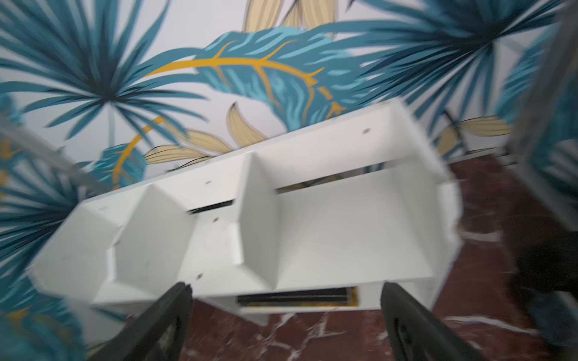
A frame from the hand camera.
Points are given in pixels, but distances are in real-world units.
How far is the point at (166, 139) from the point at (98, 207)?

around 9 inches

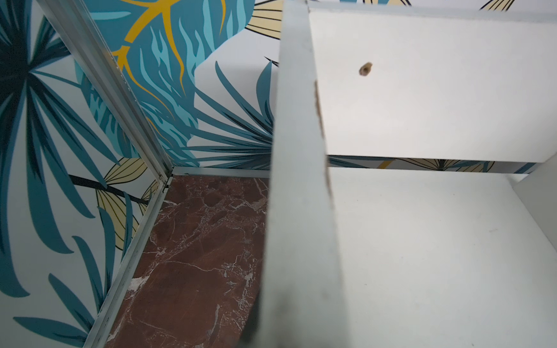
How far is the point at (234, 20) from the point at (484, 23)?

around 11 inches

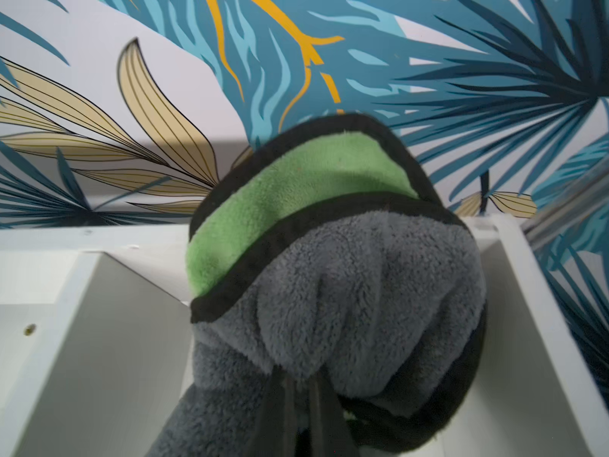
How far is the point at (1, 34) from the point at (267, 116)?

around 11 inches

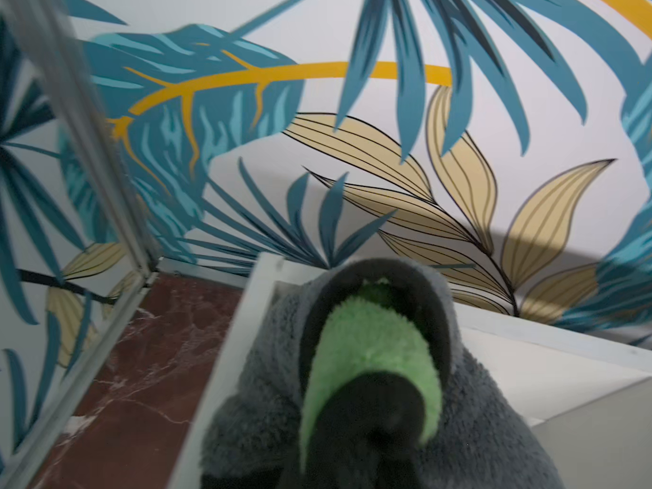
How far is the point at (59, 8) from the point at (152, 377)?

around 16 inches

